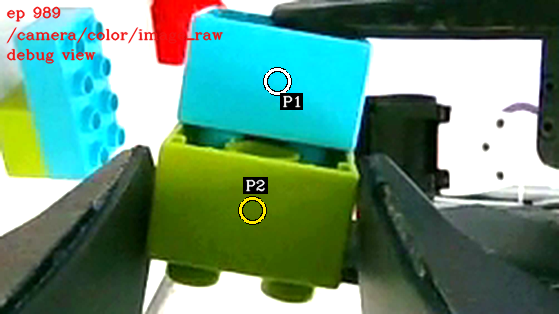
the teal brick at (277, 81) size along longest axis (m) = 0.031
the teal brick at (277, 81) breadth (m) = 0.018
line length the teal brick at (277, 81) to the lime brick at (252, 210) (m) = 0.023
